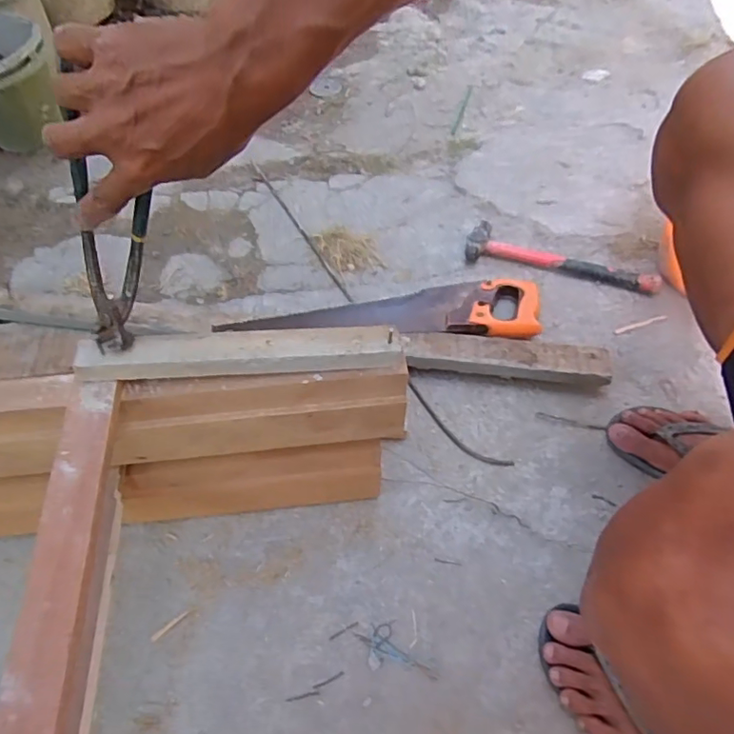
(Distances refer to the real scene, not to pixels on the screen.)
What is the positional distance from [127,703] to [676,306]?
92.2 cm

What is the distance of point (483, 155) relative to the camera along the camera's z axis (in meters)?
1.14

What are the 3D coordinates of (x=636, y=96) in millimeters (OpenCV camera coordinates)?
(592, -591, 1277)

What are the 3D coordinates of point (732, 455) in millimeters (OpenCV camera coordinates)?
(144, 36, 216)

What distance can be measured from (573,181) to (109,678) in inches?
42.96

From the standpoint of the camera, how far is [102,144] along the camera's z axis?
35.1cm

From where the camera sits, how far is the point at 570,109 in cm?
128.2

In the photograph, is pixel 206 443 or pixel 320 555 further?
pixel 320 555

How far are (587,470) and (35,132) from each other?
4.180ft

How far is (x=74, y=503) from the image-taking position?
0.40 meters

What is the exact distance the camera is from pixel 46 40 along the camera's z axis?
3.609 ft

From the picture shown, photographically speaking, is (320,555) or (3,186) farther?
(3,186)

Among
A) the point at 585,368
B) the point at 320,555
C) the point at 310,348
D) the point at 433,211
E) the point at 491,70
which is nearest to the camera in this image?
the point at 310,348

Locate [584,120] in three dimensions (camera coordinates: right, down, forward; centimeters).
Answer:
(46.1, -52.1, 122.6)

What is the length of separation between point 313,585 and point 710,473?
1.600 ft

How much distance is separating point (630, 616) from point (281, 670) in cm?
44.7

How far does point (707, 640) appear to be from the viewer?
0.19m

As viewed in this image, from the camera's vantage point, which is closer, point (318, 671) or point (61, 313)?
point (318, 671)

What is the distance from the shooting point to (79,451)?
433 mm

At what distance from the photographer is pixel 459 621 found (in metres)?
0.58

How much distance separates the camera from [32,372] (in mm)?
778

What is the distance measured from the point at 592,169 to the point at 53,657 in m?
1.14

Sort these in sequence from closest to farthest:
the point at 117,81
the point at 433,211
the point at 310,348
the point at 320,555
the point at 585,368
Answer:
the point at 117,81 → the point at 310,348 → the point at 320,555 → the point at 585,368 → the point at 433,211
